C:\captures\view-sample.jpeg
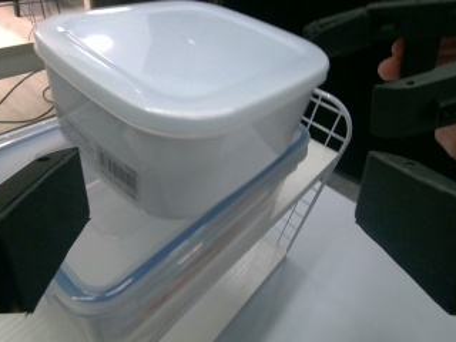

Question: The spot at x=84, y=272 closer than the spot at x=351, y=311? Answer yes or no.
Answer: yes

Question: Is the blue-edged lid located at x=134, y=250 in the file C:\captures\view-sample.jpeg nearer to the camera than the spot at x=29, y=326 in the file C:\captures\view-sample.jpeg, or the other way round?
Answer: Should be the blue-edged lid located at x=134, y=250 in the file C:\captures\view-sample.jpeg.

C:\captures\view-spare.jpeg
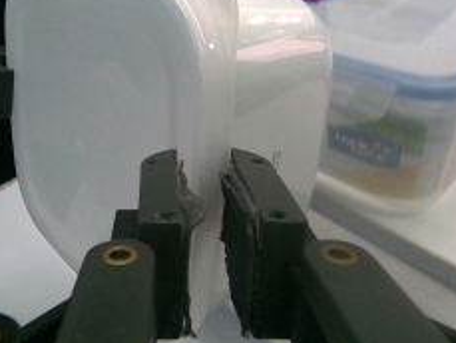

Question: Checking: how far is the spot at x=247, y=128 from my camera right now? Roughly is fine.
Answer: 14 centimetres from the camera.

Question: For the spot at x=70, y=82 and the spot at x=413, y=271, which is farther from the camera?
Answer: I think the spot at x=413, y=271.

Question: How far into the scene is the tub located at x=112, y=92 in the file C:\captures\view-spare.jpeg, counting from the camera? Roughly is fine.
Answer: Depth: 14 centimetres.

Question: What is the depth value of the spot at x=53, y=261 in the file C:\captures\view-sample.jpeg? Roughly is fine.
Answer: About 7 centimetres.

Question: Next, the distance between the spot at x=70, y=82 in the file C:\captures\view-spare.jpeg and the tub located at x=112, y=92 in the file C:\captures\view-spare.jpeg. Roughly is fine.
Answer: 3 centimetres or so.

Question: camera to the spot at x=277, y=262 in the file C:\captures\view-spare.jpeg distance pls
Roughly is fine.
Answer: That's 8 centimetres.

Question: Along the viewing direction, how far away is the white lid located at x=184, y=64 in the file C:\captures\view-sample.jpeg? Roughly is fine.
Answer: 15 centimetres, roughly.

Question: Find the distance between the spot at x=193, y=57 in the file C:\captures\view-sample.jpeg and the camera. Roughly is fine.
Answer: Close to 15 centimetres.

